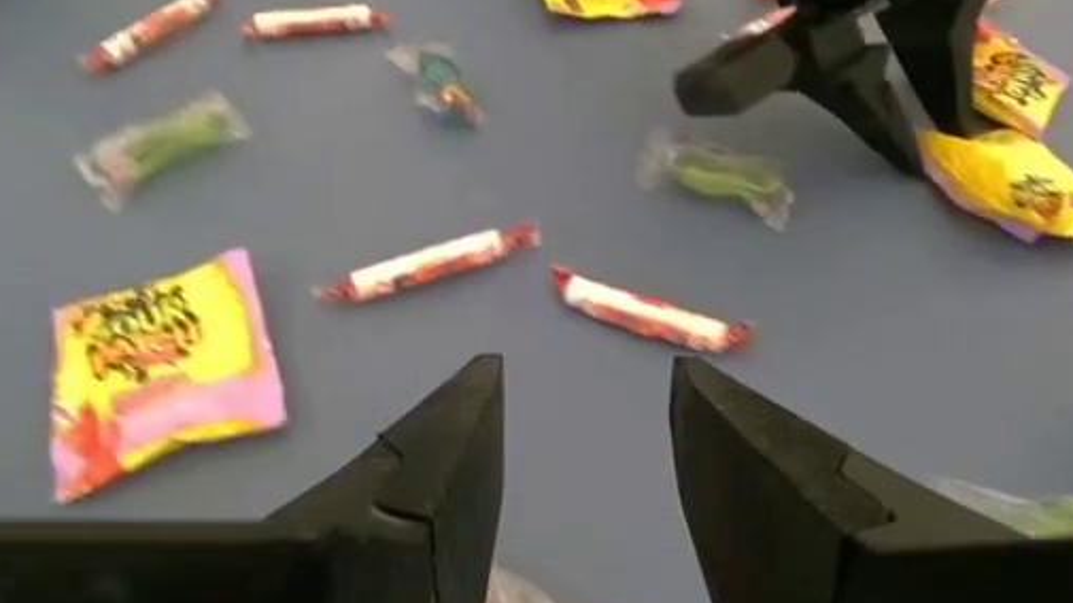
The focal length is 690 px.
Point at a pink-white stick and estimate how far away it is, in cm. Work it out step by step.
Pixel: (649, 311)
Endpoints: (555, 286), (742, 345)
Apparent size = √((742 - 555)² + (345 - 286)²) = 196 px
True size ≈ 7.5 cm
Distance = focal length × true size / apparent size = 690 × 7.5 / 196 = 26.4 cm
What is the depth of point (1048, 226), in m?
0.291
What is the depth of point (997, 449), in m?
0.243
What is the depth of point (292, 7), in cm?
39.4
